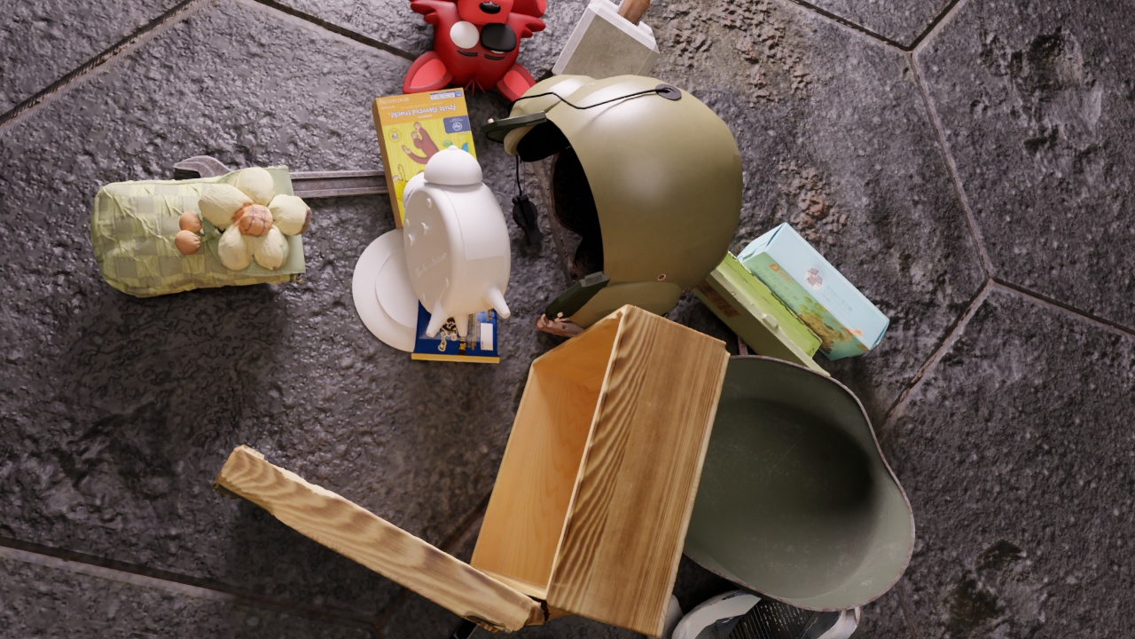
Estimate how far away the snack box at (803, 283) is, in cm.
94.5
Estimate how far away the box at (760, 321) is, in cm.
90.5
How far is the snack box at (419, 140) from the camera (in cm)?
83.5
